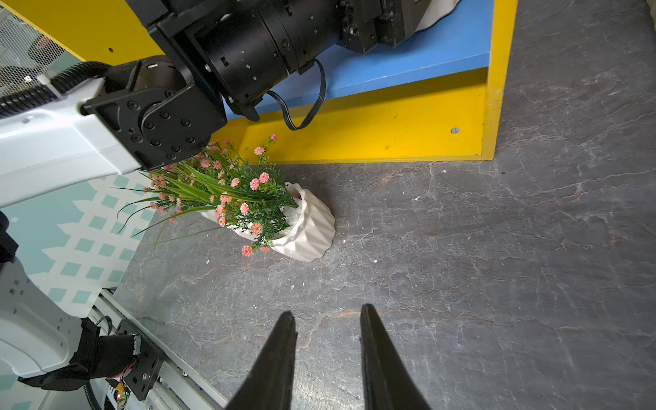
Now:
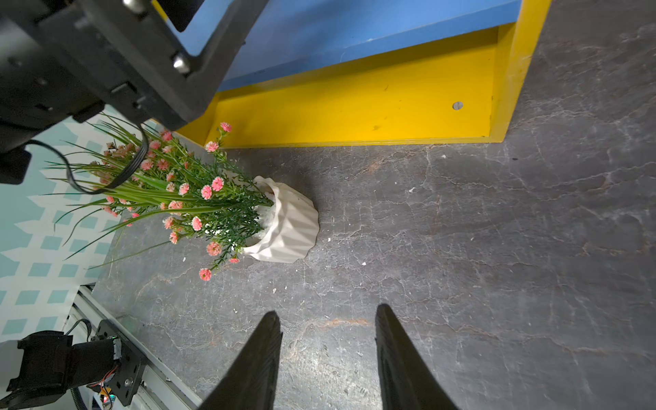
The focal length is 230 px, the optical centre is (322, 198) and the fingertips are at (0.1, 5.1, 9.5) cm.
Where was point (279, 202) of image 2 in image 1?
[305, 202]
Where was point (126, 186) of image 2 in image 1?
[177, 185]
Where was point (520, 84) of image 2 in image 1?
[498, 111]
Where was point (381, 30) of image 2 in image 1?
[393, 70]
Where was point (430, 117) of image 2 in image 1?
[432, 139]
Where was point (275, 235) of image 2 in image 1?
[300, 230]
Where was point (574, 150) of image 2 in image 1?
[551, 166]
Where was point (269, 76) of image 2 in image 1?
[304, 101]
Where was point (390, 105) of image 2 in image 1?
[398, 129]
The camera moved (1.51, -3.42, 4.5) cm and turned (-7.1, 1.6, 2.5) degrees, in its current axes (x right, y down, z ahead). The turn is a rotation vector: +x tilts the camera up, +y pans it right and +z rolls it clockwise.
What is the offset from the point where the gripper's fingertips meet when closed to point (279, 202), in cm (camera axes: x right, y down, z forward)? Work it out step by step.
Same point in image 1: (305, 202)
Lens distortion: small
With the camera's turn undone = (305, 202) rotated by (7.1, -1.6, -2.5) degrees = (298, 174)
Disparity in y = 174 - 202 = -28 px
Pixels from centre = 174 - 198 = -24 px
Depth = (focal length · move down - pixels from centre · move ahead) / disparity = (230 · (-3.42) - (-24) · 4.5) / (-28) = (-786.6 - (-108)) / (-28) = -678.6 / (-28) = 24.2 cm
Right of the camera = (x - centre x) · depth / focal length = (279 - 322) · 24.2 / 230 = -4.5 cm
Down from the camera = (y - centre y) · depth / focal length = (202 - 198) · 24.2 / 230 = 0.4 cm
Offset = (right, down, depth) - fingertips = (-4.5, 0.4, 24.2) - (0.1, 5.1, 9.5) = (-4.6, -4.7, 14.7) cm
If I closed now, would that point be between the fingertips? no
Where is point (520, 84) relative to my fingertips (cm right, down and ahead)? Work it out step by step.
Same point in image 1: (498, 111)
Lens distortion: small
With the camera's turn undone = (498, 111) rotated by (7.1, -1.6, -2.5) degrees = (493, 71)
Disparity in x = 493 - 520 = -27 px
Pixels from centre = 493 - 322 = 171 px
Depth = (focal length · move right - pixels from centre · move ahead) / disparity = (230 · 1.51 - 171 · 4.5) / (-27) = (347.3 - 769.5) / (-27) = -422.2 / (-27) = 15.6 cm
Right of the camera ≈ 13.5 cm
Down from the camera ≈ -7.3 cm
Offset = (right, down, depth) - fingertips = (13.5, -7.3, 15.6) - (0.1, 5.1, 9.5) = (13.4, -12.4, 6.1) cm
If I closed now, would that point be between the fingertips? no
